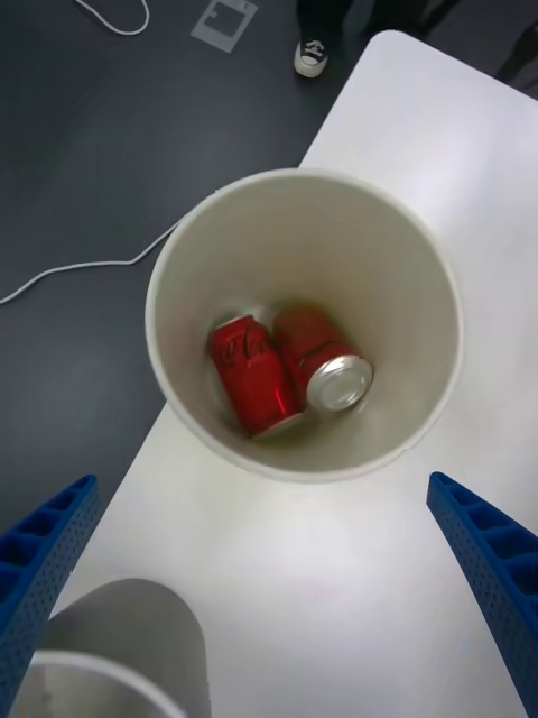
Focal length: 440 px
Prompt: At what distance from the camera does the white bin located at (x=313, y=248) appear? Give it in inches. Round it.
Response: 14in

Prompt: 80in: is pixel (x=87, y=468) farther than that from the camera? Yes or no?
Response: no

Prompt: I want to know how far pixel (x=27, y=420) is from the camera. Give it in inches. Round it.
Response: 49in

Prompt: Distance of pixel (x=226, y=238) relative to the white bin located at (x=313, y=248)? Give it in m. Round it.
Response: 0.08m

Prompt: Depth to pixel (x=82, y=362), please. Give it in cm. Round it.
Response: 128cm

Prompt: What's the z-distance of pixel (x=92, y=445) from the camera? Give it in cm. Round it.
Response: 125cm

